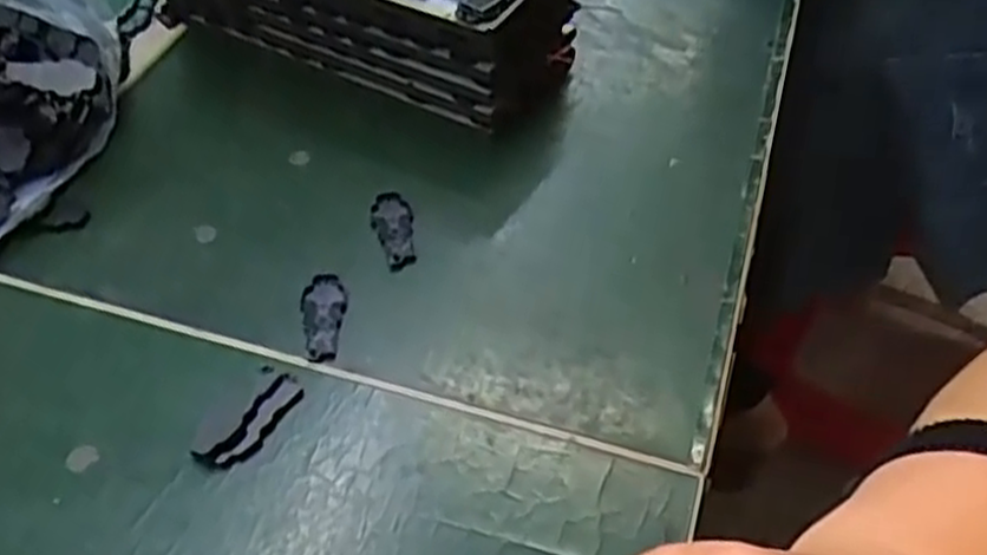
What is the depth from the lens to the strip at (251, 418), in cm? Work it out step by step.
Opposite edges: (206, 466), (300, 384)
Physical size across the line of sight ≈ 4.2 cm
Size in the image = √((300 − 206)² + (466 − 384)²) = 125 px
Focal length ≈ 920 px
Distance = focal length × physical size ÷ size in the image = 920 × 4.2 ÷ 125 = 30.9 cm
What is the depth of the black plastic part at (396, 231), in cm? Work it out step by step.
Opposite edges: (380, 193), (411, 263)
Physical size across the line of sight ≈ 3.1 cm
Size in the image = √((411 − 380)² + (263 − 193)²) = 77 px
Distance = focal length × physical size ÷ size in the image = 920 × 3.1 ÷ 77 = 37.0 cm
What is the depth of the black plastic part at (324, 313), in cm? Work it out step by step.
Opposite edges: (324, 274), (324, 362)
Physical size across the line of sight ≈ 3.3 cm
Size in the image = 362 − 274 = 88 px
Distance = focal length × physical size ÷ size in the image = 920 × 3.3 ÷ 88 = 34.5 cm
